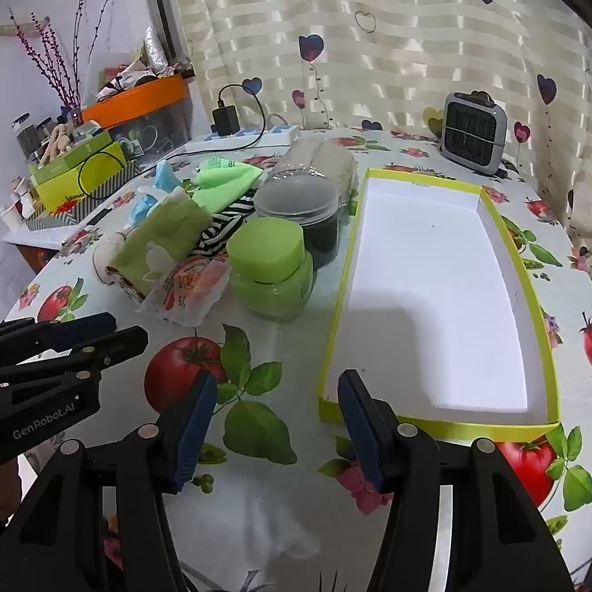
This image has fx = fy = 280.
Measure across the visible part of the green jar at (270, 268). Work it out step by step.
True size: about 7.3 cm
Endpoints: (265, 217), (276, 320)
Size in pixels = sqrt((276 - 265)^2 + (320 - 217)^2) = 104 px
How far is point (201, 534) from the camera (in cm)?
11.6
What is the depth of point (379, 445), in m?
0.07
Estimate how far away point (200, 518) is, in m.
0.12
